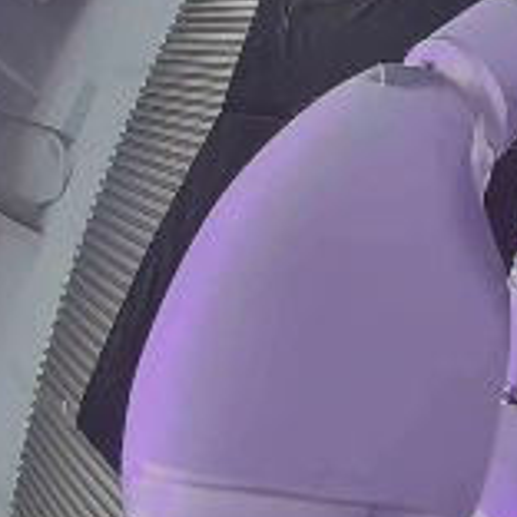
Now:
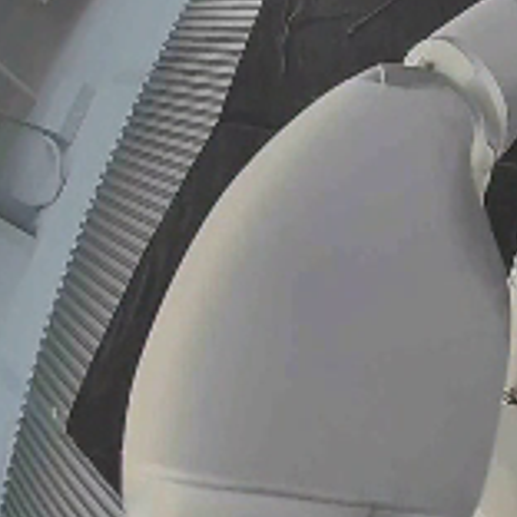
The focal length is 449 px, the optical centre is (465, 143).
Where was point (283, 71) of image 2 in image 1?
[285, 59]
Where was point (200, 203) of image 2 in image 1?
[203, 196]
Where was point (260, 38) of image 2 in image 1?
[261, 27]
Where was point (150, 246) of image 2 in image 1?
[156, 240]
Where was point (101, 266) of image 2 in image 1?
[107, 260]
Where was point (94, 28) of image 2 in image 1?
[95, 24]
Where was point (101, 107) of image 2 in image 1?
[103, 102]
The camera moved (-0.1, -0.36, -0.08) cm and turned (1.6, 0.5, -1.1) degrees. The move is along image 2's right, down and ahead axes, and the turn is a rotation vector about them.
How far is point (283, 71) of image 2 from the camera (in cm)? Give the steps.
Match in image 1: (285, 59)
Lens distortion: too large to triangulate
Depth by eye ≈ 109.1 cm
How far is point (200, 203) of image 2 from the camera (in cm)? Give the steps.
Match in image 1: (203, 196)
Lens distortion: too large to triangulate
Depth by eye ≈ 105.1 cm
